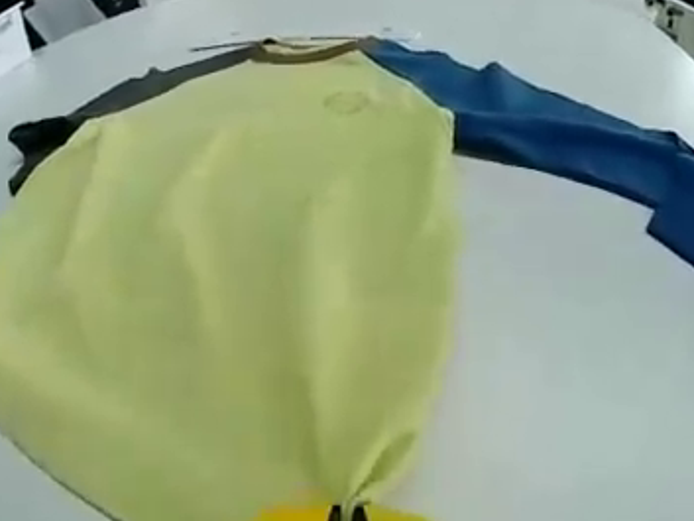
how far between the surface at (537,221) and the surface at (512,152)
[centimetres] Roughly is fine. 6 centimetres
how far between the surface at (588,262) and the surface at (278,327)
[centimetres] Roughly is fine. 15 centimetres
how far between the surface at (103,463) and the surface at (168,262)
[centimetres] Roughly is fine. 11 centimetres
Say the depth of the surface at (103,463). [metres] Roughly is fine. 0.13 metres
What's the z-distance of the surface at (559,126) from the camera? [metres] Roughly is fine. 0.25 metres
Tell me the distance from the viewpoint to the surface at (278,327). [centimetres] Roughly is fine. 17 centimetres
